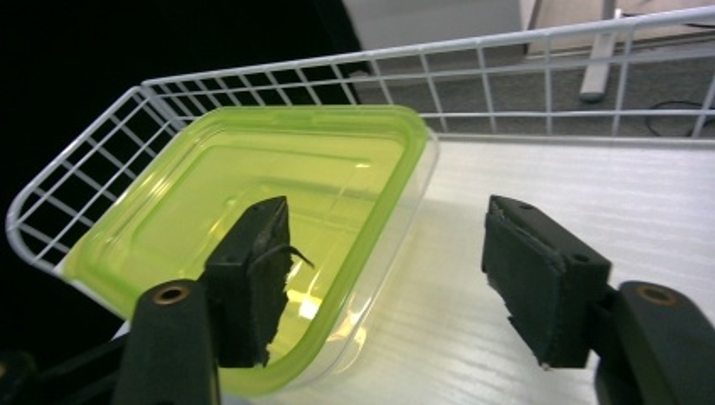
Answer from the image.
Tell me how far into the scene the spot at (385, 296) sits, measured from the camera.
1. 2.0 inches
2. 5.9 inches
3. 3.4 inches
2
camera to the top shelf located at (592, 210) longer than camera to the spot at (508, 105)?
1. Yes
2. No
2
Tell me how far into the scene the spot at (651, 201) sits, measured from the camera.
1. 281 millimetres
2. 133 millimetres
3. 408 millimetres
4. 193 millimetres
2
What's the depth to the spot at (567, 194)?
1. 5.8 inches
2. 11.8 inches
1
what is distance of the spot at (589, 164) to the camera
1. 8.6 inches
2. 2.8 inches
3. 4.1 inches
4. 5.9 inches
4
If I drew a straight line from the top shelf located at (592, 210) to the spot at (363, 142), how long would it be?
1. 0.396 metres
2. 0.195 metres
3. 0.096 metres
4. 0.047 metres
3
